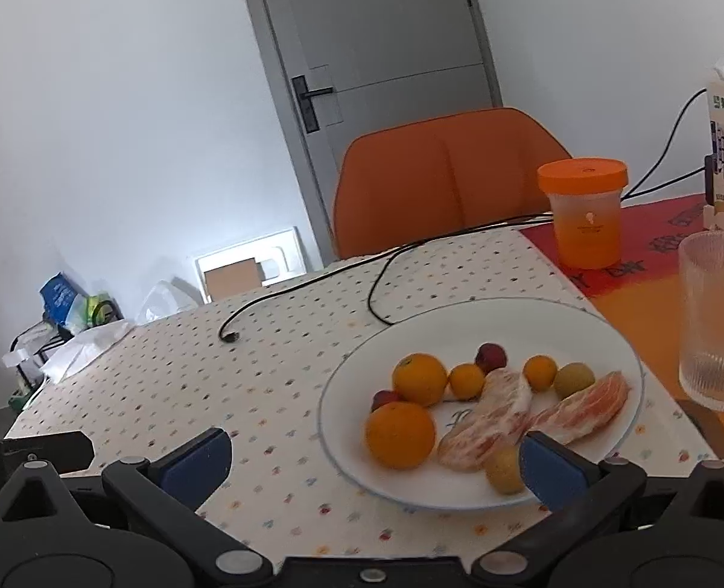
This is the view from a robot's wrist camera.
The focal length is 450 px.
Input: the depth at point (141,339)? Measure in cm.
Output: 60.9 cm
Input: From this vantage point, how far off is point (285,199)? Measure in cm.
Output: 182.0 cm
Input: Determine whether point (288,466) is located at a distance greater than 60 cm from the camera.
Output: no
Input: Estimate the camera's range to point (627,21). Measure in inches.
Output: 29.3 in
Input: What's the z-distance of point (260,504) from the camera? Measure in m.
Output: 0.268 m
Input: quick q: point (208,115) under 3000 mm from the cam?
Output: yes
